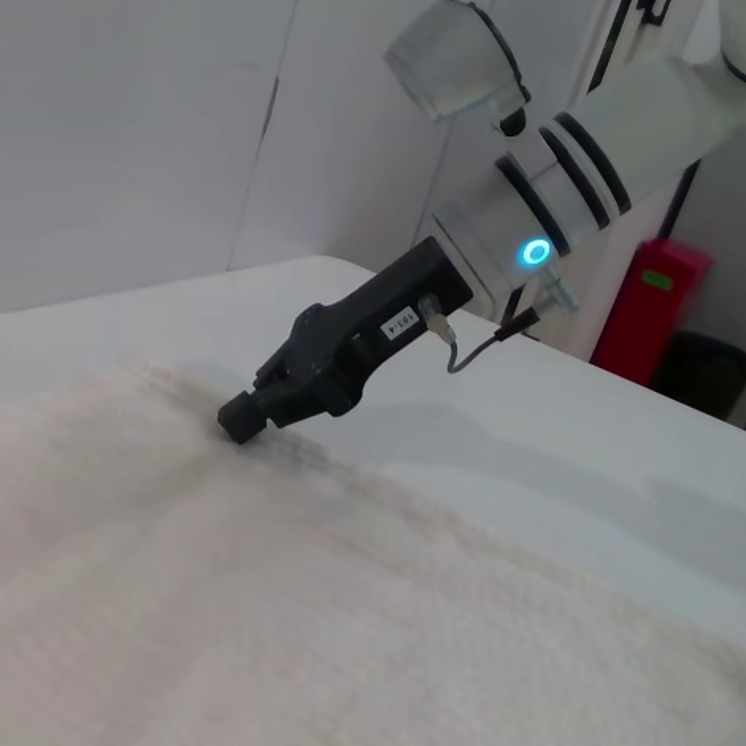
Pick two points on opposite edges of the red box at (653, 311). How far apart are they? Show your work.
Physical size ≈ 17.4 cm
Edges: (619, 294), (678, 324)
Size in pixels = √((678 - 619)² + (324 - 294)²) = 66 px
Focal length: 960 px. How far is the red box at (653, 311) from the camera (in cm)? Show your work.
Distance = focal length · physical size / size in pixels = 960 · 17.4 / 66 = 253.1 cm
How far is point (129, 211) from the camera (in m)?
0.646
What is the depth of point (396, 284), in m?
0.469
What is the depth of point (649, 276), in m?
2.564
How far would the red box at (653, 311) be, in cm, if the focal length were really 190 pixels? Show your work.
Distance = focal length · physical size / size in pixels = 190 · 17.4 / 66 = 50.1 cm
